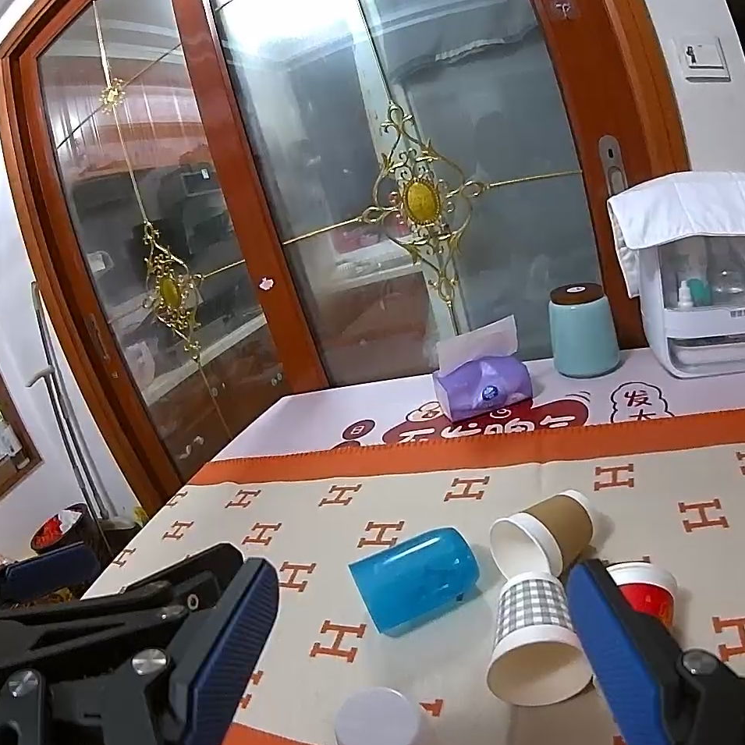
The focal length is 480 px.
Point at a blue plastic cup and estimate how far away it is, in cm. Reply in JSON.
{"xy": [427, 574], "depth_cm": 38.7}
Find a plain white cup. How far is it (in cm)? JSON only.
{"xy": [388, 739], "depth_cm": 21.7}
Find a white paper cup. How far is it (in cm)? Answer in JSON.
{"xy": [540, 665], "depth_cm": 29.2}
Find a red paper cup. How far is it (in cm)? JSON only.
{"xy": [648, 588], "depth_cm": 28.8}
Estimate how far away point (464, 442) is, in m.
0.65
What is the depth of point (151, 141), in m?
0.84
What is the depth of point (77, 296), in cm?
108.8
